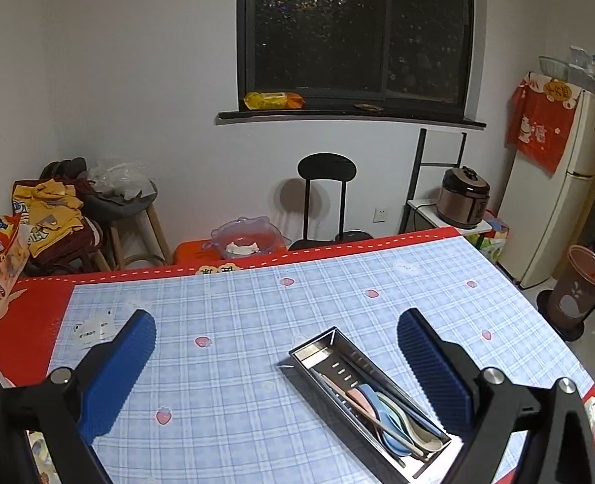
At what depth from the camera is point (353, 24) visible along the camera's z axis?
118.0cm

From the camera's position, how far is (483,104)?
149.0 centimetres

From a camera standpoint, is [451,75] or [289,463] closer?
[289,463]

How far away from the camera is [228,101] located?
115.0 cm

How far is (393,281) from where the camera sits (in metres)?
0.661

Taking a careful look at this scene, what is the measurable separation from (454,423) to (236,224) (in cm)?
140.2

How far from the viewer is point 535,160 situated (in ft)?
4.688

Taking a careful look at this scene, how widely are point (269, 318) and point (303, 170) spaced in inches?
32.63

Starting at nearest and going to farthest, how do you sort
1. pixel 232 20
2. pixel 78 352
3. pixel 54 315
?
1. pixel 78 352
2. pixel 54 315
3. pixel 232 20

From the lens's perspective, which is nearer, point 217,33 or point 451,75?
point 217,33

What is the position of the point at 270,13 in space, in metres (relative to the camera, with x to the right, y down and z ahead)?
(-0.101, -1.002, 1.054)

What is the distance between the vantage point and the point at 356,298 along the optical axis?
61.8cm

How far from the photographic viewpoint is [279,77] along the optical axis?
124.1 centimetres

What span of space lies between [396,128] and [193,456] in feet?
5.116

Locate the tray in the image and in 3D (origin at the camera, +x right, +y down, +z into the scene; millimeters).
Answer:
[369,401], at (110, 239, 404)

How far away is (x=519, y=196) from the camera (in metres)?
1.614

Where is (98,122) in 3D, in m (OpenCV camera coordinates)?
(-0.833, -0.498, 1.004)

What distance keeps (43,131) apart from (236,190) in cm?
93.7
